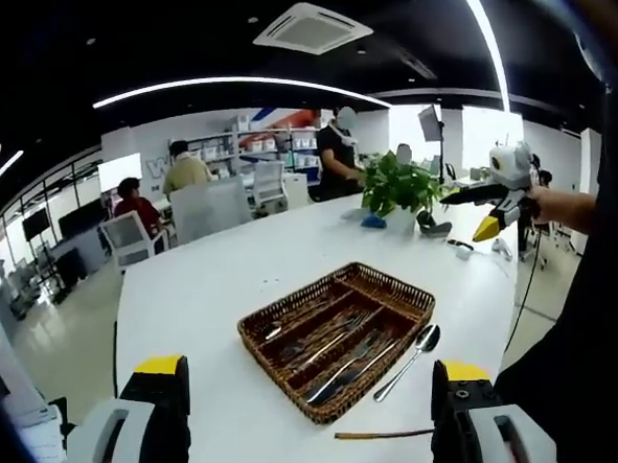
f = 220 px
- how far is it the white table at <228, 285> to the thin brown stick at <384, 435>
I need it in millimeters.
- approximately 540 millimeters
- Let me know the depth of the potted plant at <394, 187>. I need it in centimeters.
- approximately 77.4 centimeters
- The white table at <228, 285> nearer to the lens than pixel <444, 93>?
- yes
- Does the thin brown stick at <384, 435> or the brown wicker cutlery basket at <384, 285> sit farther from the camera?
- the brown wicker cutlery basket
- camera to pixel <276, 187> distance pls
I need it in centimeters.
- approximately 297.0 centimeters
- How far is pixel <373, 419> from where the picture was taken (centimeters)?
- approximately 22.5 centimeters
